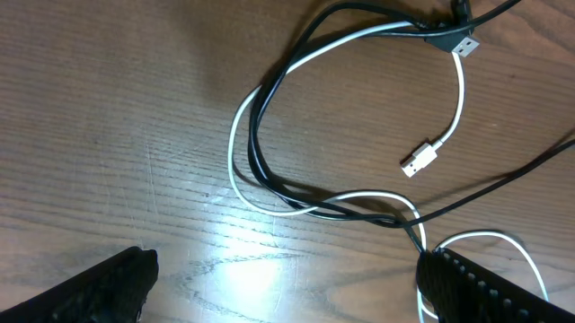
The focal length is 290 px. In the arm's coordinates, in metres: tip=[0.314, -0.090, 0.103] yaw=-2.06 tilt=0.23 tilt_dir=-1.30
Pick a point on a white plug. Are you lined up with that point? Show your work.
White plug: pixel (424, 155)
Going straight down, the gripper lands at: (261, 162)
Gap right in the image ~ 0.121 m
Gap up in the image ~ 0.003 m
Image right, in the arm's axes = (cos(yaw), sin(yaw)) = (cos(-2.06), sin(-2.06)) = (-0.470, -0.883)
Image up, in the arm's axes = (-sin(yaw), cos(yaw)) = (0.883, -0.470)
Move = gap right * image right + gap up * image up = 0.121 * (-0.470, -0.883) + 0.003 * (0.883, -0.470) = (-0.054, -0.108) m
New position = tip + move = (0.314, -0.090) + (-0.054, -0.108) = (0.260, -0.198) m
Length of the move = sqrt((-0.054)**2 + (-0.108)**2) = 0.121 m
Lined up (within 0.02 m)? 0.121 >= 0.02, so no
